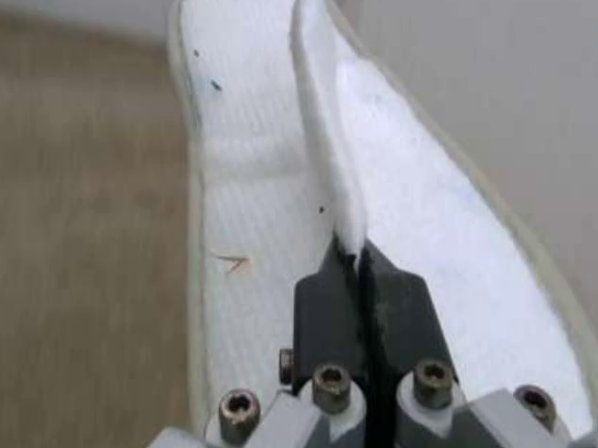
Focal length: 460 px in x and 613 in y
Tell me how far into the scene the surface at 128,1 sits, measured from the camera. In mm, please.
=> ~999 millimetres
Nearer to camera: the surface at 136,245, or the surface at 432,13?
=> The surface at 136,245
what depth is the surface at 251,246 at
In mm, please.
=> ~175 millimetres
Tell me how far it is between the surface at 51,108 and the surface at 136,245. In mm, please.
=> ~247 millimetres
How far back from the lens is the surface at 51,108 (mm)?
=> ~764 millimetres
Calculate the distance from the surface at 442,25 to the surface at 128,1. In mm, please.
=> ~685 millimetres
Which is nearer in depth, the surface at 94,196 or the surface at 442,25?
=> The surface at 94,196
